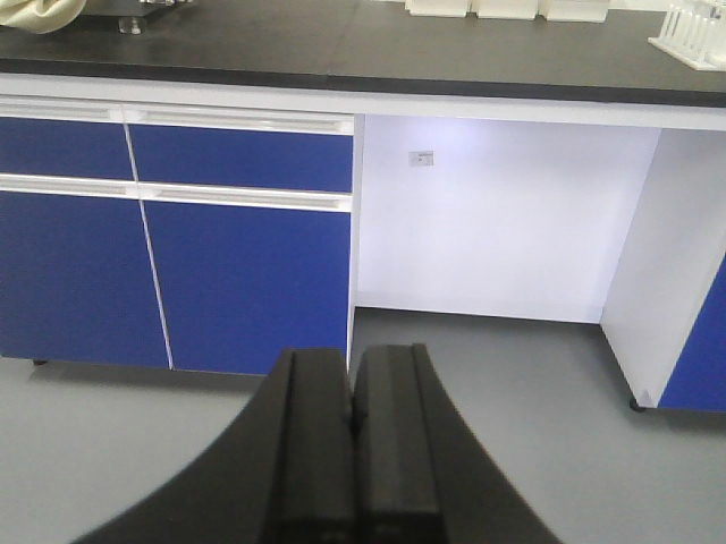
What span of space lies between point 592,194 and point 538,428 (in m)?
0.542

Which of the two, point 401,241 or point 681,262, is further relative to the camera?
point 401,241

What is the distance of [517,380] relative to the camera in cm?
131.1

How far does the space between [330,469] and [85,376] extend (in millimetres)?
1402

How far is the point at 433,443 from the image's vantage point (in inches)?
3.27

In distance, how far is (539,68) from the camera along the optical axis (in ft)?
3.069

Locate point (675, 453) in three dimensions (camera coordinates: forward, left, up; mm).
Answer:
(1151, -659, -424)

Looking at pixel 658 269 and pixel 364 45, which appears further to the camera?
pixel 658 269

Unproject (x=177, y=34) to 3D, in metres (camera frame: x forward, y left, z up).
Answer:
(1.059, 0.325, 0.397)

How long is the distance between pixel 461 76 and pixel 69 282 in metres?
0.860

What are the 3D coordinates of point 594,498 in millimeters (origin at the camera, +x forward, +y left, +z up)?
(1061, -456, -473)

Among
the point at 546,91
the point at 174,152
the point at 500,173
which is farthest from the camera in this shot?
the point at 500,173

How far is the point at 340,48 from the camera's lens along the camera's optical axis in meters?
1.010

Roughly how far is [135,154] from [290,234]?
0.303m

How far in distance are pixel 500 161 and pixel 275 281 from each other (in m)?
0.585

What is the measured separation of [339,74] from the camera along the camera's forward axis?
2.848ft

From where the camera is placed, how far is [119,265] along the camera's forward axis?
111.2 centimetres

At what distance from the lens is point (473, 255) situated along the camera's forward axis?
141.2 cm

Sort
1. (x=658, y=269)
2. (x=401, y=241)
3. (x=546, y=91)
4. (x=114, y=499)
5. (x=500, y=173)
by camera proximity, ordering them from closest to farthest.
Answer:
(x=546, y=91), (x=114, y=499), (x=658, y=269), (x=500, y=173), (x=401, y=241)

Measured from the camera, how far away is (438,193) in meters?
1.334

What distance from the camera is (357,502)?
75mm

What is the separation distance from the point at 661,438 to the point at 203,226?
3.387 ft

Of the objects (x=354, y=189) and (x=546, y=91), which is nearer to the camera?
(x=546, y=91)
